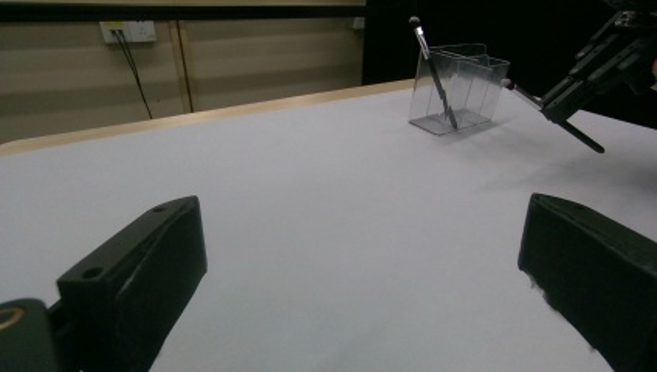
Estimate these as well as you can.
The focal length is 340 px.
Find the real distance, not the image one, between pixel x=50, y=130 and pixel x=623, y=154. Use cm. Roughly is fine. Don't use digits.
One hundred sixty centimetres

camera to pixel x=24, y=112 distance pls
Use cm. Roughly is fine. Don't use digits.
One hundred fourteen centimetres

Compared to pixel x=623, y=154, how much farther from the lens is pixel x=253, y=96? Use cm. Roughly is fine. Don't use digits.
One hundred nineteen centimetres

What's the 3D distance pixel x=31, y=81 to pixel x=253, y=96? Use cm. Roughly is fine. Don't use digits.
Eighty-one centimetres

Is pixel x=50, y=130 farther from the camera than pixel x=318, y=158, or is it the other way around?
Pixel x=50, y=130

What's the distance to pixel x=31, y=81 from the camera position? Use cm. Roughly is fine. Don't use digits.
One hundred eleven centimetres

How far does the camera sit from pixel x=6, y=86? Use cm. Roughly is fine. Don't use digits.
One hundred eight centimetres

Distance, pixel x=6, y=86 to pixel x=318, y=158? Use cm. Roughly is fine. Don't use digits.
One hundred twenty-nine centimetres

